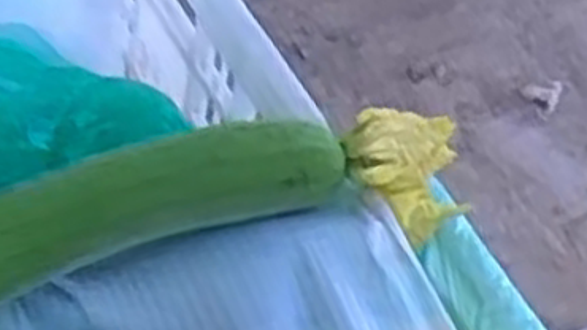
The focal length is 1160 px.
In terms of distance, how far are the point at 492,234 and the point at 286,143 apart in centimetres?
66.4

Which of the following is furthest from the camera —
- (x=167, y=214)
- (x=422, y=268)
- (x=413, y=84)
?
(x=413, y=84)

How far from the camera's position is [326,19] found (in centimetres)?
141.4

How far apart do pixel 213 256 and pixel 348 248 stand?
68 millimetres

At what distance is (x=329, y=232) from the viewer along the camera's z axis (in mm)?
574

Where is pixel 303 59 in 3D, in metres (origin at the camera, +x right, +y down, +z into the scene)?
(0.011, -0.123, 1.369)

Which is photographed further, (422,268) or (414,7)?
(414,7)

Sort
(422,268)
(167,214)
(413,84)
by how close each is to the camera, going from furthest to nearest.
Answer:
(413,84) → (422,268) → (167,214)

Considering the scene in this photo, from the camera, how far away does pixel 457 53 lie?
139.2cm

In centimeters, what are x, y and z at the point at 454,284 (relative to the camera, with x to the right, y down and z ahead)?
(8.2, 6.2, 60.2)

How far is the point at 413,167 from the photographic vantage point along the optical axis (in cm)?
60.2

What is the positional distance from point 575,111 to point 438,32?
0.609 feet

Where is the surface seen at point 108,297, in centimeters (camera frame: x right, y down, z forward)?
(-8.7, 6.3, 54.4)

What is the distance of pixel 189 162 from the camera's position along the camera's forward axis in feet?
1.799

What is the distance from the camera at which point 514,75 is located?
4.536 ft

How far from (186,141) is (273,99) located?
16.2cm

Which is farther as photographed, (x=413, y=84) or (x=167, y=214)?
(x=413, y=84)

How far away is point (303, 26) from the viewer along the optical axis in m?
1.400

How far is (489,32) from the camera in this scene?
1.421m

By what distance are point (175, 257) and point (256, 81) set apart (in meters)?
0.192

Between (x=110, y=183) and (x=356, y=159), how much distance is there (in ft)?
0.435

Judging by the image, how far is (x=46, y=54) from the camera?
28.22 inches
